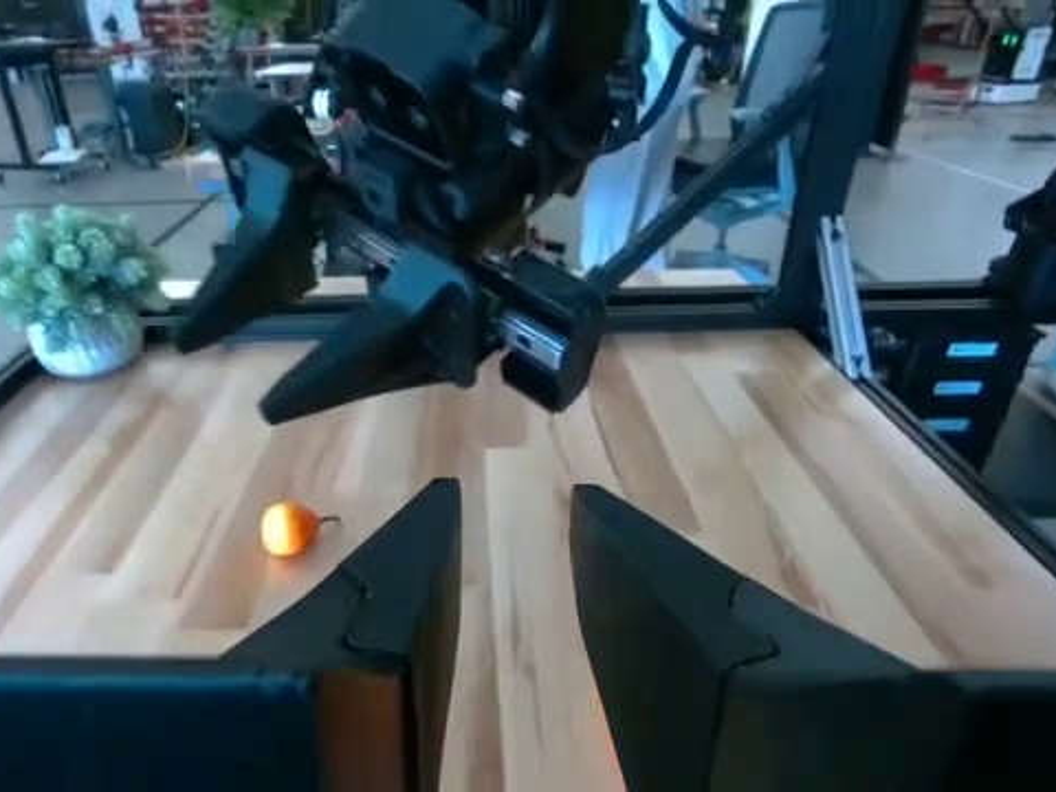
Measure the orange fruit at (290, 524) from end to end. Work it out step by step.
Actual size ≈ 3.6 cm
Edges: (266, 550), (309, 506)
Size in the image = √((309 - 266)² + (550 - 506)²) = 62 px
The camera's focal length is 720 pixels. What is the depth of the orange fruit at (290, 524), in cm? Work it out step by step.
Distance = focal length × actual size / size in the image = 720 × 3.6 / 62 = 41.8 cm
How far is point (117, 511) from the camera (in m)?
0.47
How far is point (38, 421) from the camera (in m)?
0.59
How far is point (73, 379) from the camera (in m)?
0.65
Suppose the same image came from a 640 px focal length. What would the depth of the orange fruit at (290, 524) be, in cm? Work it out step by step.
Distance = focal length × actual size / size in the image = 640 × 3.6 / 62 = 37.2 cm
